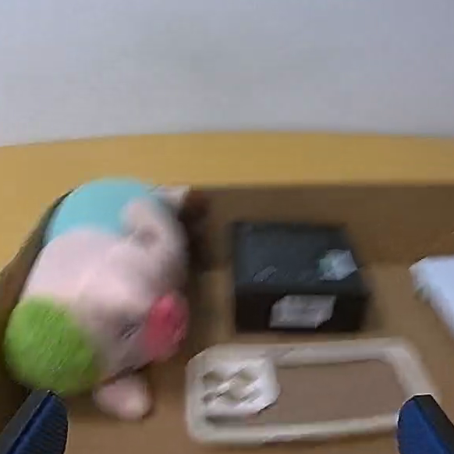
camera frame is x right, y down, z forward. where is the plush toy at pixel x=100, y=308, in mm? (-72, 27, 259)
